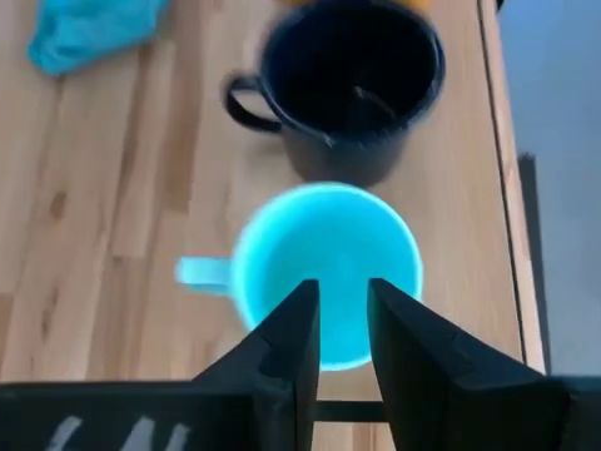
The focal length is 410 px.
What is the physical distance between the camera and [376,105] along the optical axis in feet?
0.992

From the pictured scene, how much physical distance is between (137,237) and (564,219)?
4.154 ft

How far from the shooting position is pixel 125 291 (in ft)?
1.419

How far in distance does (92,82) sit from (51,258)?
0.224 m

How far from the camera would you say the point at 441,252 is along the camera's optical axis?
0.275 metres

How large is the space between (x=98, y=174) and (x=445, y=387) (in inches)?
19.36

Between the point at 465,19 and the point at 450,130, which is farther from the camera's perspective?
the point at 465,19

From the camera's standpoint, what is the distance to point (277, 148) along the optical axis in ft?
1.534

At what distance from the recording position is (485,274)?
0.270 metres

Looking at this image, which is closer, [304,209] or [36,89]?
[304,209]

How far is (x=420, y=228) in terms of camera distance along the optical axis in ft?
0.921

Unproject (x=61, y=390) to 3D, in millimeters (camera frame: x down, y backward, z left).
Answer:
(14, -35, 21)

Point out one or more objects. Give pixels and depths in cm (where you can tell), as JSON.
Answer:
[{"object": "black mug", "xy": [353, 82], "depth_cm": 30.0}, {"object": "teal mug", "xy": [331, 269]}]

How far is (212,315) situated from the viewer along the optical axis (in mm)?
420

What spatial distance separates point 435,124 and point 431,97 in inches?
3.94

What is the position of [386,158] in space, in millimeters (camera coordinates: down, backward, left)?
(-40, -242, -51)

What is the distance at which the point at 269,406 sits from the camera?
0.041 m

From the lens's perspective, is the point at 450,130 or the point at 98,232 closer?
the point at 450,130
